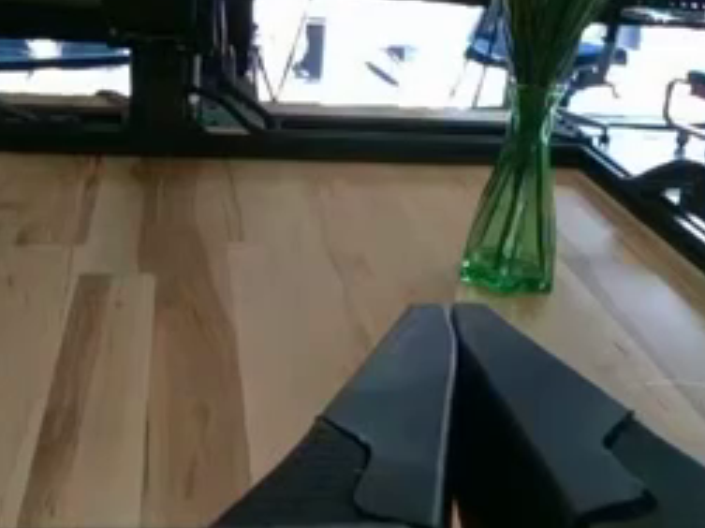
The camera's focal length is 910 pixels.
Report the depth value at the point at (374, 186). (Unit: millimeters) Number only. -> 721
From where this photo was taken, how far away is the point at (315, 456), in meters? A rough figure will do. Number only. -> 0.07
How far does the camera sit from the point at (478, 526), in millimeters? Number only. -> 88
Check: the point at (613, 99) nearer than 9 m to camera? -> yes
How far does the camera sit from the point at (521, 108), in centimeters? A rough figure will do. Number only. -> 54
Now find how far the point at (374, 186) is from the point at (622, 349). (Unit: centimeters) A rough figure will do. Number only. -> 27
